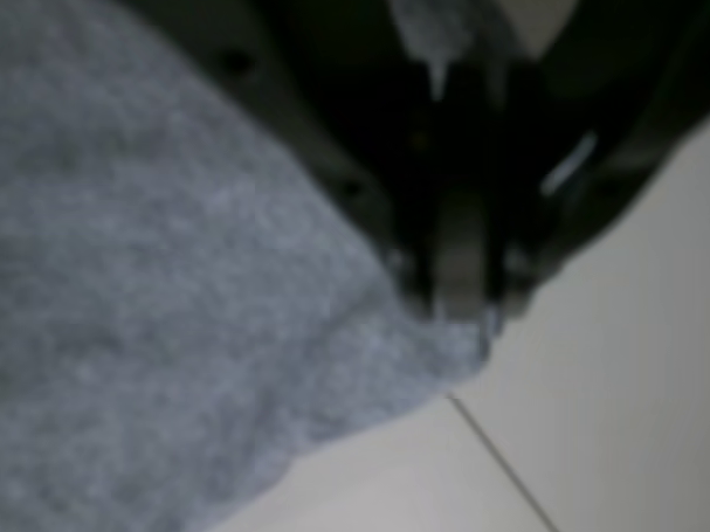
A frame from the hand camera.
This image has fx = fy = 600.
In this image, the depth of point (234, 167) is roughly 21.9 cm.
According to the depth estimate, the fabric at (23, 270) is 23.8 cm from the camera.
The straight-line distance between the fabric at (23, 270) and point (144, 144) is 5.9 cm.
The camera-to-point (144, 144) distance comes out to 22.1 cm.
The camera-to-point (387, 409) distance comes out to 23.5 cm.
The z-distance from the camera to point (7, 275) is 23.9 cm.
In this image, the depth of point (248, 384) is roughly 23.9 cm.
